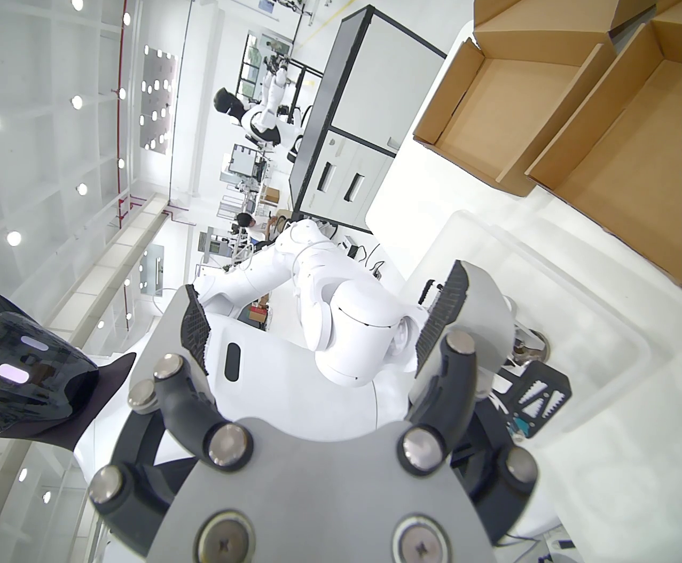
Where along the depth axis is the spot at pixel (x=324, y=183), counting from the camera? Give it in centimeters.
About 103.7 cm.
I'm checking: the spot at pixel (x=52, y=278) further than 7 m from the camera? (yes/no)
no
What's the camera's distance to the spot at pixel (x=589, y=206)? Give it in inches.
Looks like 13.0 in.
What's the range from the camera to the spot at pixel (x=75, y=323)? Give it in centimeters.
Somewhere near 337.4 cm.
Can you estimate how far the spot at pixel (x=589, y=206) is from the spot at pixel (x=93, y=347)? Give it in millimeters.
It comes to 5715 mm.
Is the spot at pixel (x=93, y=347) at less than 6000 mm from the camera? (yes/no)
yes
